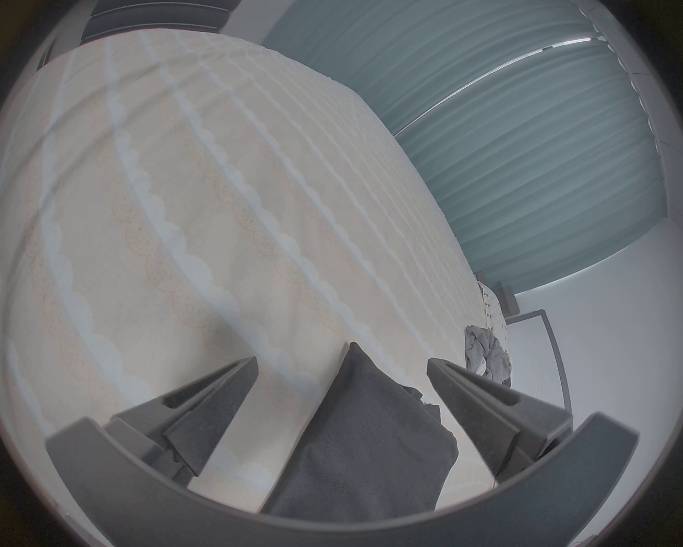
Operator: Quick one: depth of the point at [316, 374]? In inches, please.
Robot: Looks like 5.3 in.
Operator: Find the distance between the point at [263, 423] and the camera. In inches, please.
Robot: I'd say 3.8 in.
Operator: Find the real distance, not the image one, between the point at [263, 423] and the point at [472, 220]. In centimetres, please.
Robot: roughly 160.6 cm
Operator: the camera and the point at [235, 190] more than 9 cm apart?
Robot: yep
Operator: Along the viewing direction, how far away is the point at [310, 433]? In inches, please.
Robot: Roughly 4.3 in from the viewpoint.
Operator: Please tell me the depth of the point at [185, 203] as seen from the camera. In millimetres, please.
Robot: About 104 mm from the camera.
